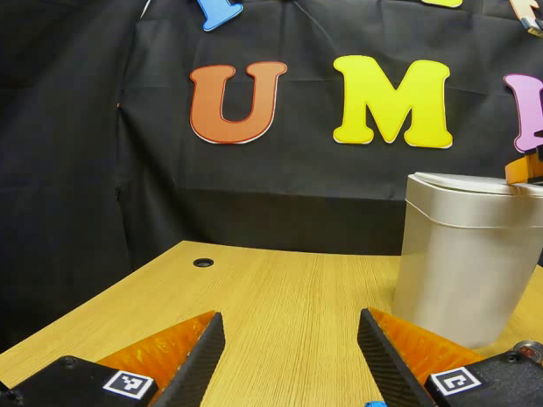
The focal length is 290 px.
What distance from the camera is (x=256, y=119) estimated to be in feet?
2.335

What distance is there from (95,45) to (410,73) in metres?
0.893

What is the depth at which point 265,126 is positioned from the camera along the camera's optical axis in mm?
710

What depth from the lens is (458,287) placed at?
0.267 m

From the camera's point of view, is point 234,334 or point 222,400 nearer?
point 222,400

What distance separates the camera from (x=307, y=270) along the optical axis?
2.038 feet

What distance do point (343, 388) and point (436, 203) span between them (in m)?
0.279

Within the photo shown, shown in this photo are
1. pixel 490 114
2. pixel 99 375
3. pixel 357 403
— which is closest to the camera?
pixel 99 375

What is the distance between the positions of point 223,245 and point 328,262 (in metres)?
0.299

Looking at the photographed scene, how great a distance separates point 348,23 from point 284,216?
0.667 m

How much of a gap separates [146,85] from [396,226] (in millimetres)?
839

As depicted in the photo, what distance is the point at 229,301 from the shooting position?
0.488 metres

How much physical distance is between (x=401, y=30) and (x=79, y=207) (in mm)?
1064

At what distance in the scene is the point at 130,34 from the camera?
2.139 feet

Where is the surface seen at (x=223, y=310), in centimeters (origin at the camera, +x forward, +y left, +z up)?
(45.8, 8.7, -21.3)

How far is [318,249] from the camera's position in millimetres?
727

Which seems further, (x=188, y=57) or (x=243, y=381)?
(x=188, y=57)

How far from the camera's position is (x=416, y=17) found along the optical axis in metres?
0.586

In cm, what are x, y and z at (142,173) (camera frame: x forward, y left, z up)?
(76.1, 38.3, 9.7)

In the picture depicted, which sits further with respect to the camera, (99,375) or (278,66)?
(278,66)

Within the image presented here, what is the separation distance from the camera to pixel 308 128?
0.692 metres

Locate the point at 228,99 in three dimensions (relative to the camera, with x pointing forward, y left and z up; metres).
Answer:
(0.717, 0.124, 0.324)

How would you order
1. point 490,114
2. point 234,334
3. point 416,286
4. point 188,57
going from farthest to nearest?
point 188,57 > point 490,114 > point 234,334 > point 416,286
